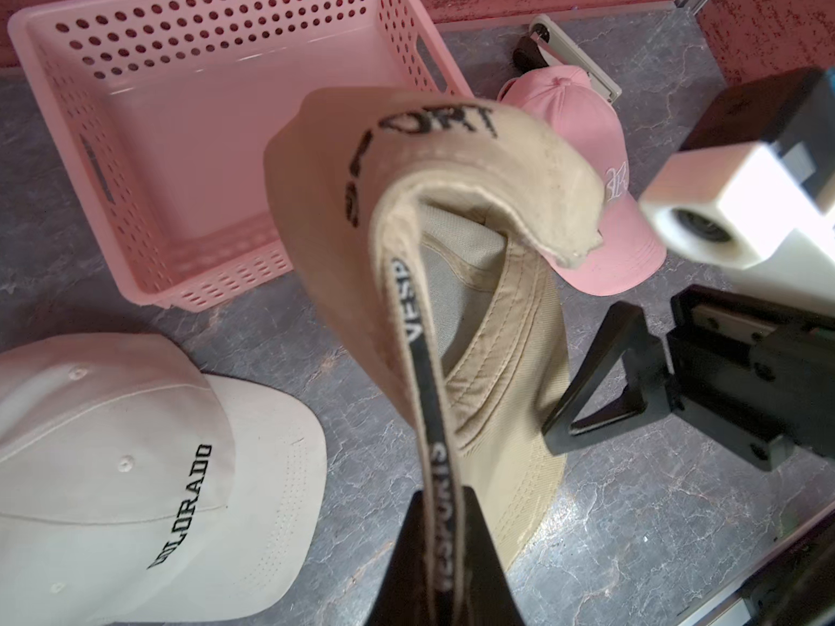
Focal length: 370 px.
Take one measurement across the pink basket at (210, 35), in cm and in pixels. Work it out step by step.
Actual span: about 34.4 cm
Edges: (69, 178), (432, 22)
Span in pixels = sqrt((432 - 69)^2 + (178 - 22)^2) = 395 px
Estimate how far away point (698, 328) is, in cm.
17.9
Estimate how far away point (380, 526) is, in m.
0.34
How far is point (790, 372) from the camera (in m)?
0.14
